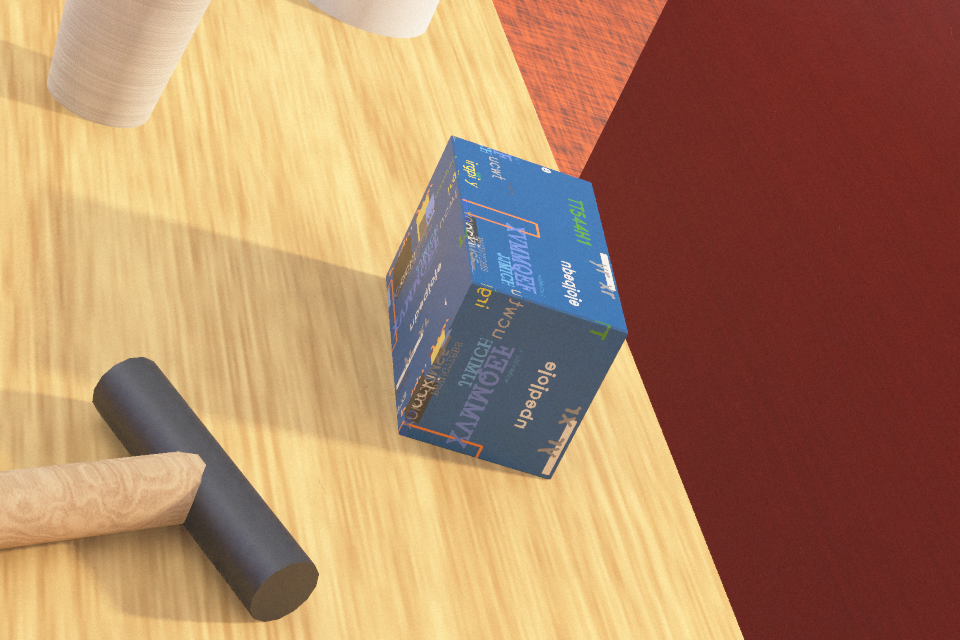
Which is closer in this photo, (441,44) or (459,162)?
(459,162)

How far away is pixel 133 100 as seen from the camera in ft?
3.26

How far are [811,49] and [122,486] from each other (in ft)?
3.46

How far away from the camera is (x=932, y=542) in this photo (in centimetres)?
140.3

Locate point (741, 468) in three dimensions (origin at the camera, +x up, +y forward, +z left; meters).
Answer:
(-0.108, 1.650, -0.190)

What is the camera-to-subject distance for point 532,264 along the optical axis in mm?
885

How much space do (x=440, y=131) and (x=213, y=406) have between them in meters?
0.32

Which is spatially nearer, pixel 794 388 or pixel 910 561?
pixel 910 561

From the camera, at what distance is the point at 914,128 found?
1540mm

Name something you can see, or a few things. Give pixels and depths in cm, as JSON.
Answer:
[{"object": "box", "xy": [501, 310], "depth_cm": 86.1}]

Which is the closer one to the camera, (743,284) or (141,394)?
(141,394)

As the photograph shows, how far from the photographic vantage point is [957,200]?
1469mm

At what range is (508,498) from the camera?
0.88 meters

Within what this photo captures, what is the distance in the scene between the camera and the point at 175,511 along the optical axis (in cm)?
76.6

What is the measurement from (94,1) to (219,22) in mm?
172

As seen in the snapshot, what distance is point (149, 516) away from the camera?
0.76 m

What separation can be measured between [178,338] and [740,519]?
822 millimetres

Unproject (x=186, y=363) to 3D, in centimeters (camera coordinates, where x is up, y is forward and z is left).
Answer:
(-1.7, 87.0, 11.3)
